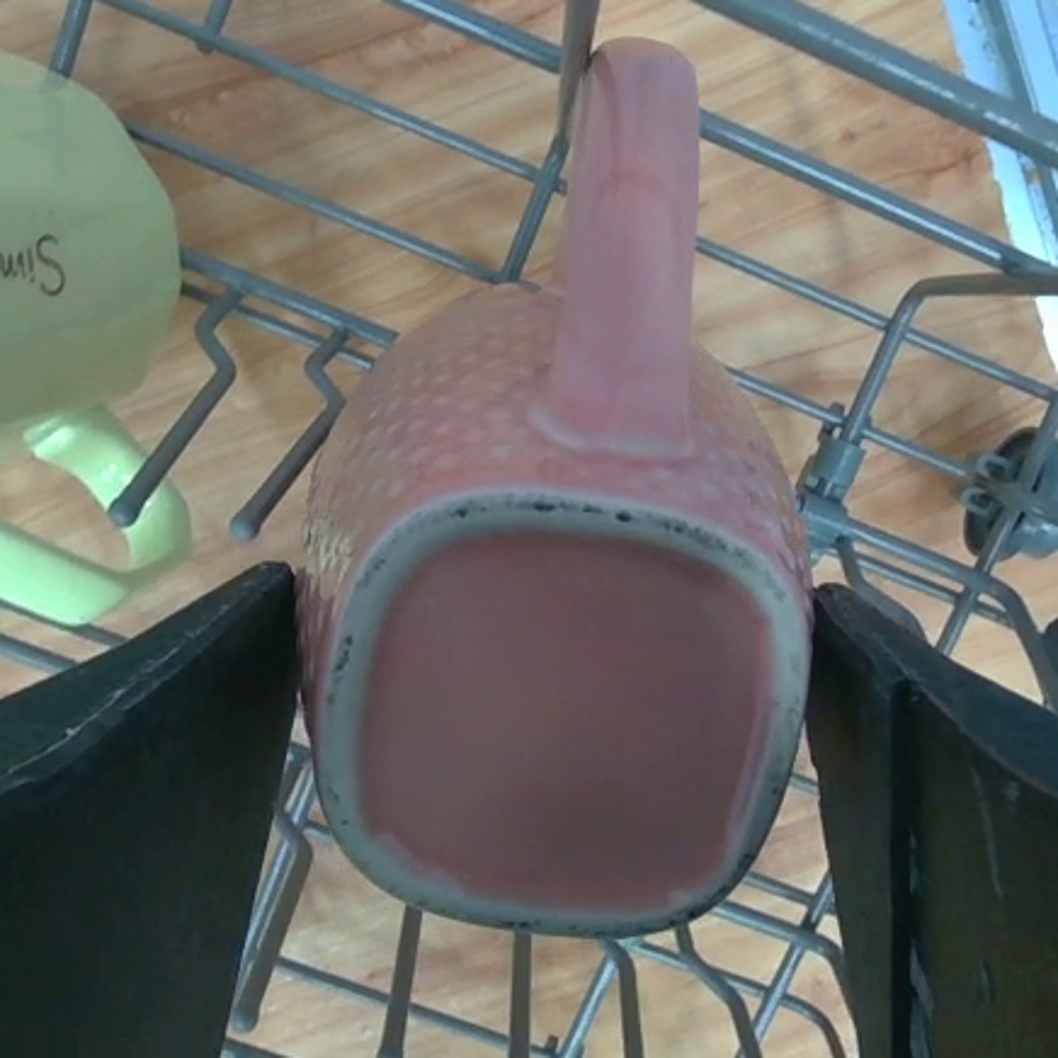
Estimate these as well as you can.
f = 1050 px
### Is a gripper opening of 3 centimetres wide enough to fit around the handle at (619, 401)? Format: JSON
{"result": true}

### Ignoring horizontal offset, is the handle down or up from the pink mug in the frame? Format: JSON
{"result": "up"}

